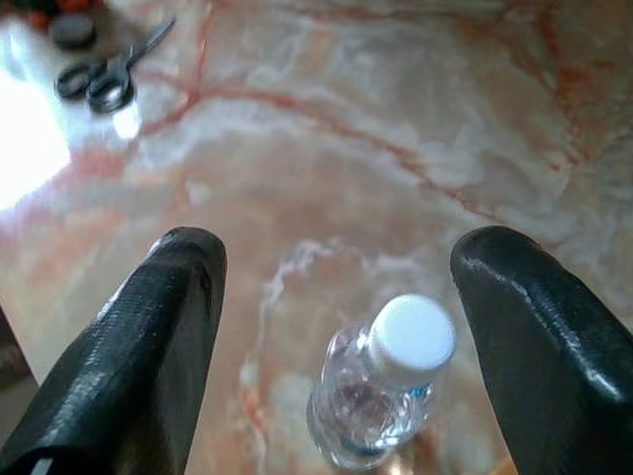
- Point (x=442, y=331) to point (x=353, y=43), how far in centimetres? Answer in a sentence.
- It's about 38.7 centimetres.
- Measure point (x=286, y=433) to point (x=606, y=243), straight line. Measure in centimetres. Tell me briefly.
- Estimated: 28.8 centimetres.
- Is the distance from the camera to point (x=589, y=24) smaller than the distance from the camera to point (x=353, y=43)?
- Nope
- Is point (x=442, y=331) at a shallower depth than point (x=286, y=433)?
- Yep
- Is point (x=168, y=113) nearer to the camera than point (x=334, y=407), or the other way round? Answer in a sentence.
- The closer one is point (x=334, y=407).
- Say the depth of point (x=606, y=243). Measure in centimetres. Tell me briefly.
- Around 37.7 centimetres.
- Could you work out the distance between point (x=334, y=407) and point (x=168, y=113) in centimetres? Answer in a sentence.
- That's roughly 29.0 centimetres.
